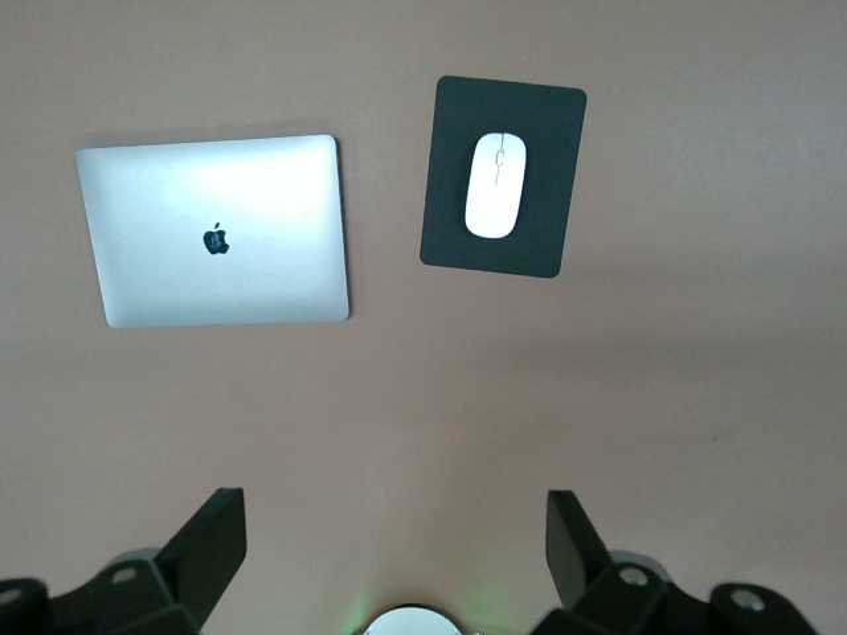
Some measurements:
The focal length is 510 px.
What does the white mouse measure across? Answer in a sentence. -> Edge to edge, the white mouse spans 0.056 m.
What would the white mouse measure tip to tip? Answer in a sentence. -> Measured end to end, the white mouse is approximately 0.112 m.
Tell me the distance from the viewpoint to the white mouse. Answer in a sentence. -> Relative to the camera, the white mouse sits at a depth of 0.558 m.
